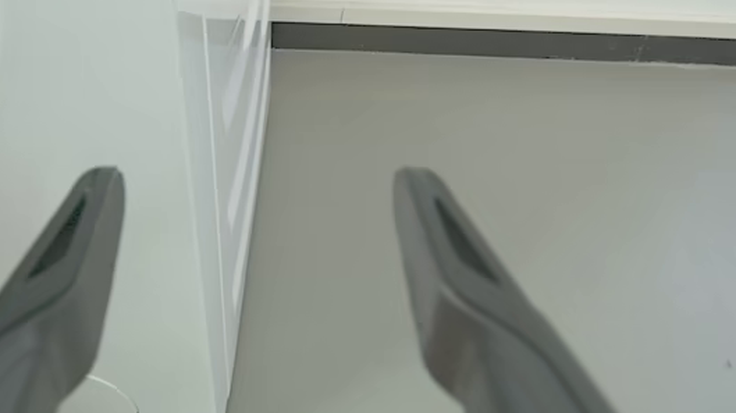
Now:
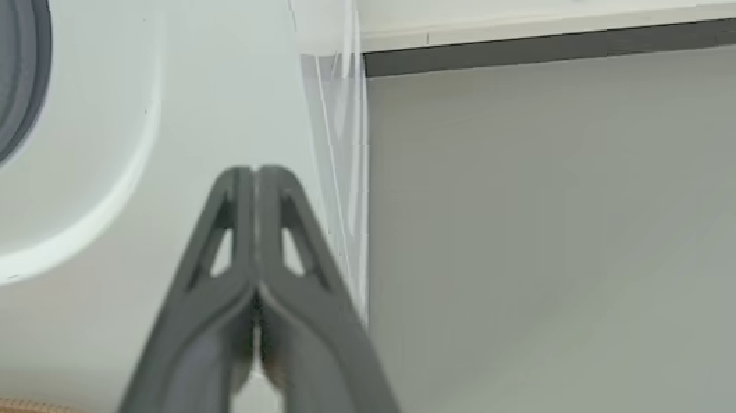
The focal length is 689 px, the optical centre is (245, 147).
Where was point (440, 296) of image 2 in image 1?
[321, 296]
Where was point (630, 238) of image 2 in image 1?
[520, 251]
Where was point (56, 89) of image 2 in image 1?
out of view
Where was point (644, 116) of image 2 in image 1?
[548, 125]
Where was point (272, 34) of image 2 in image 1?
out of view
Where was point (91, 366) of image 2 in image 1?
out of view
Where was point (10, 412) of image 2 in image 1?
out of view
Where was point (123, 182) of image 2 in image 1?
out of view
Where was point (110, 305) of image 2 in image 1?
out of view
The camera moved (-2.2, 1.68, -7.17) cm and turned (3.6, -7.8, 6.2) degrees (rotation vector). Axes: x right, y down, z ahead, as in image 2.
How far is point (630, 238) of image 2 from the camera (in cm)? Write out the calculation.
Match in image 1: (520, 251)
Lens distortion: small
Without the rotation = (520, 251) rotated by (-3.6, 7.8, -6.2) degrees = (653, 266)
Disparity in y = 266 - 238 = 28 px
Pixels from centre = 266 - 147 = 119 px
Depth = (focal length · move down - pixels from centre · move ahead) / disparity = (689 · 1.68 - 119 · (-7.17)) / 28 = (1157.52 - (-853.23)) / 28 = 2010.75 / 28 = 71.8 cm
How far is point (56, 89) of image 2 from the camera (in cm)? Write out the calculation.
Match in image 1: out of view, so can't triangulate
Depth by eye ≈ 41.6 cm
